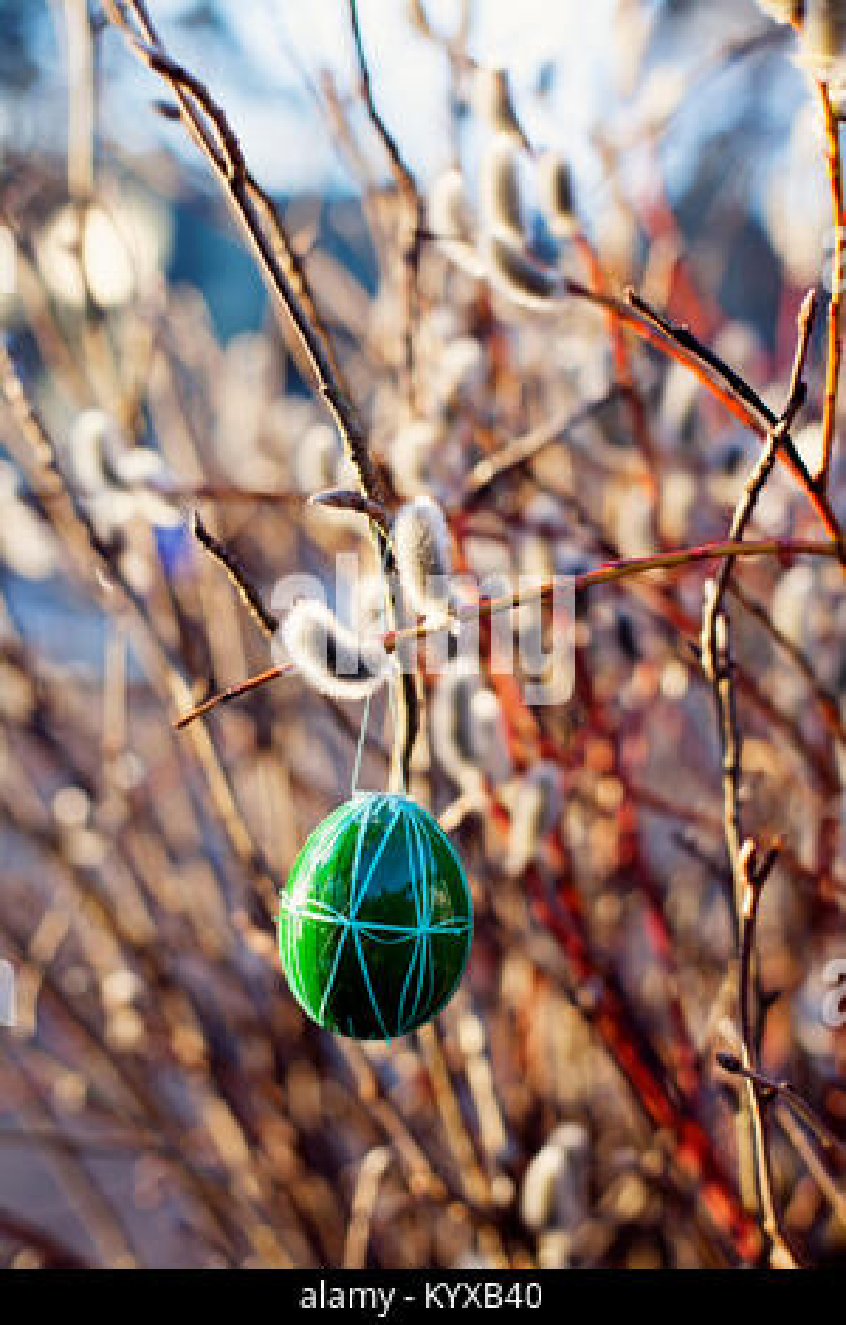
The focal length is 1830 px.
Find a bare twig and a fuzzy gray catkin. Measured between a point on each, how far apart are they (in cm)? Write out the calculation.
Bare twig: at (235, 576), depth: about 42.2 cm
Fuzzy gray catkin: at (424, 556), depth: about 41.4 cm
Offset in the image plane: about 4.4 cm
Depth offset = 42.2 - 41.4 = 0.8 cm
Total distance = sqrt(offset in the image plane^2 + depth offset^2) = sqrt(4.4^2 + 0.8^2) = 4.5 cm
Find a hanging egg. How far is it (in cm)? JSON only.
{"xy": [376, 920], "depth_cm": 42.7}
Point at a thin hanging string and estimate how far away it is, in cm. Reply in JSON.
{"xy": [370, 694], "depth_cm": 42.6}
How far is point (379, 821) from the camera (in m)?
0.432
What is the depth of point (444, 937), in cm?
43.6
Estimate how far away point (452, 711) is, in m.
0.519
